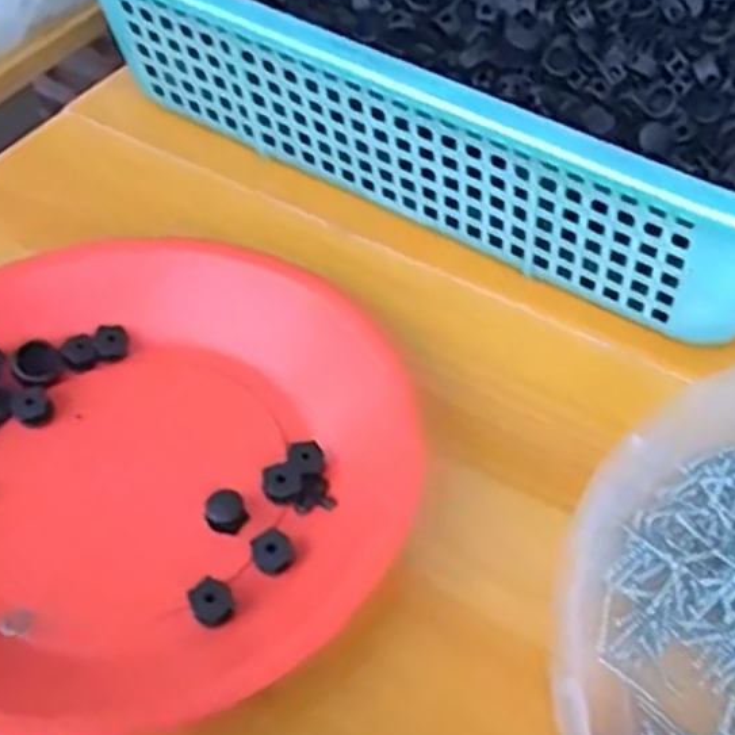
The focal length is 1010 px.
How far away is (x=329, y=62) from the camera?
1.272 feet

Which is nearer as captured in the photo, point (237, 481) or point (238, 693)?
point (238, 693)

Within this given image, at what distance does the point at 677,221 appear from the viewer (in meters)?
0.345

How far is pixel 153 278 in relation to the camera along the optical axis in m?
0.392

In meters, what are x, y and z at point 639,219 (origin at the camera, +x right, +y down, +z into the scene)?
(0.098, -0.053, 0.355)

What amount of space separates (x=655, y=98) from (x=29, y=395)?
30.4 cm

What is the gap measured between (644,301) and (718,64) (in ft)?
0.504

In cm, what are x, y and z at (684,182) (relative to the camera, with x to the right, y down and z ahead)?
(10.7, -6.2, 33.0)

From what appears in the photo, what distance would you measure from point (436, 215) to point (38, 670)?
234 millimetres

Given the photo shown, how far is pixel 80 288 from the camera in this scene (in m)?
0.391

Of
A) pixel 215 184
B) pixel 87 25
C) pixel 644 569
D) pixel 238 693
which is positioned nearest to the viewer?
pixel 238 693

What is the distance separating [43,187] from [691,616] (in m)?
0.338

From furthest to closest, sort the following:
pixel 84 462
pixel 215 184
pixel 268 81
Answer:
pixel 215 184, pixel 268 81, pixel 84 462

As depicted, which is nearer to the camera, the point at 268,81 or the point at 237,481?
the point at 237,481

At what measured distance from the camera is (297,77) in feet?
1.339

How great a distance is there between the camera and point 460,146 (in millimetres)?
383

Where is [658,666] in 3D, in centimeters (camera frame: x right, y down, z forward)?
(9.2, 9.4, 31.5)

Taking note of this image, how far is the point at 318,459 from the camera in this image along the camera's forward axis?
1.187 ft

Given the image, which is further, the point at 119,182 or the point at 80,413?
the point at 119,182

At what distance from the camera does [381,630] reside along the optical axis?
337 mm

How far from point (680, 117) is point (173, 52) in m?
0.234

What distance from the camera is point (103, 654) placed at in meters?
0.322

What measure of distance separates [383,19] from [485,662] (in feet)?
1.037
